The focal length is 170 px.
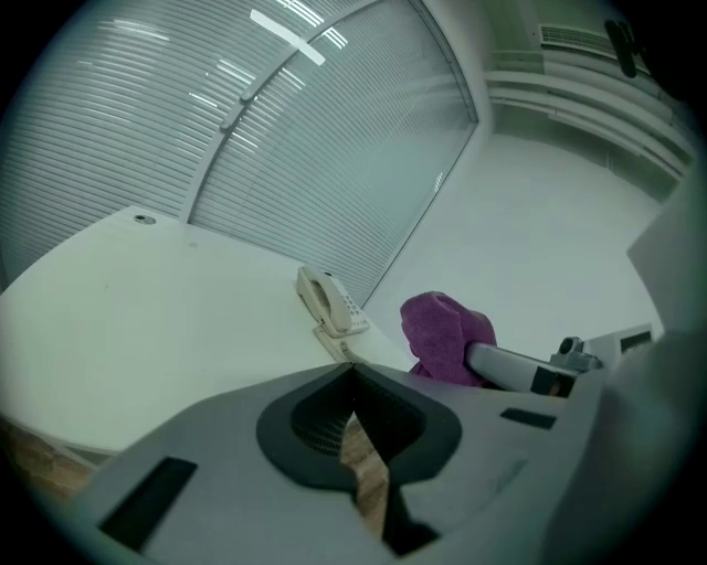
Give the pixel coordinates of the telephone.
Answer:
(328,299)

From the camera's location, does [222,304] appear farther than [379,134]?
No

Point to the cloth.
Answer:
(446, 336)

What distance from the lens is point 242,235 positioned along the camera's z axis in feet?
1.75

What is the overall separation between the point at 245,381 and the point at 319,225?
2.043 feet

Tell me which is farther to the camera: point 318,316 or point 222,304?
point 318,316

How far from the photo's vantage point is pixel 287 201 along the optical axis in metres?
0.56

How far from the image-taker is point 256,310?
12.15 inches

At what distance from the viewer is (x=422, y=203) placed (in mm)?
932

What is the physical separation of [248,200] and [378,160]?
1.813 ft

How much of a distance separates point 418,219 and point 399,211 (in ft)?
0.65

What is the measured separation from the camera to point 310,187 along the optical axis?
0.57 m

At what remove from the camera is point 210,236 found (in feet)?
1.27

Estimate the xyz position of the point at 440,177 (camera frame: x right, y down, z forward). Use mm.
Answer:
(533, -649, 876)

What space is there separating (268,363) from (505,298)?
3.661 feet

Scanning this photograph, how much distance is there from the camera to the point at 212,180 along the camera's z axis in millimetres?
380

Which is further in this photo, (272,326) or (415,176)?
(415,176)

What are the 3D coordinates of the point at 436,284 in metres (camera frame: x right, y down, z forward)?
(0.518, 0.019, 0.990)

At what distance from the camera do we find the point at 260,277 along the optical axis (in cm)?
40.7
